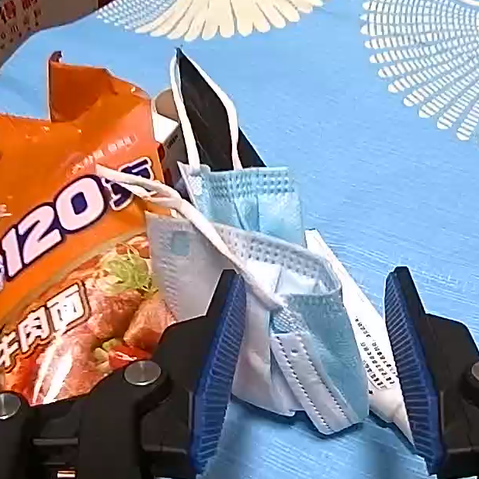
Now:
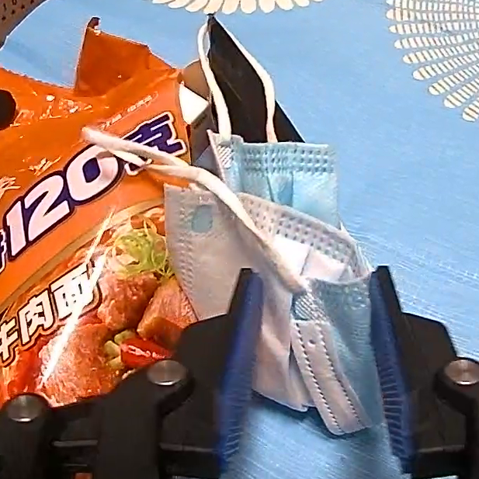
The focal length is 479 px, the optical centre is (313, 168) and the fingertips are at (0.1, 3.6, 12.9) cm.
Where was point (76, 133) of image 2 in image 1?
[60, 163]
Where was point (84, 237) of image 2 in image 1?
[75, 262]
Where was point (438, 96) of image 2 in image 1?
[412, 107]
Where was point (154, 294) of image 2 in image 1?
[139, 308]
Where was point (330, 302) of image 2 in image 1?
[307, 313]
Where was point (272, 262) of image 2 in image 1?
[246, 282]
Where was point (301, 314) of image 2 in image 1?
[280, 327]
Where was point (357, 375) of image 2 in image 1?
[341, 377]
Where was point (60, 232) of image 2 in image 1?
[53, 257]
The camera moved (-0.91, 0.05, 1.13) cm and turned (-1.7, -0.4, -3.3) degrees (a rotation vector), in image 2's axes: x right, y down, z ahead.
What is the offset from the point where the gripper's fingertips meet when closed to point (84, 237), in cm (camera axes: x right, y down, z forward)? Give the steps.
In image 1: (75, 262)
Lens distortion: too large to triangulate
Depth by eye ≈ 13.3 cm
Right of the camera ≈ -7.0 cm
Down from the camera ≈ 2.1 cm
Offset = (right, down, depth) − fingertips = (-7.0, 2.1, 13.3) − (0.1, 3.6, 12.9) = (-7.1, -1.5, 0.4) cm
If I closed now, would that point be between the fingertips? no
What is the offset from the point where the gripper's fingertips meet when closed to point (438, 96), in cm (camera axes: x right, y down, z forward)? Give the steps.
In image 1: (412, 107)
Lens distortion: too large to triangulate
Depth by eye ≈ 28.7 cm
Right of the camera ≈ 7.7 cm
Down from the camera ≈ -4.4 cm
Offset = (right, down, depth) − fingertips = (7.7, -4.4, 28.7) − (0.1, 3.6, 12.9) = (7.6, -8.0, 15.8) cm
If I closed now, would that point be between the fingertips? no
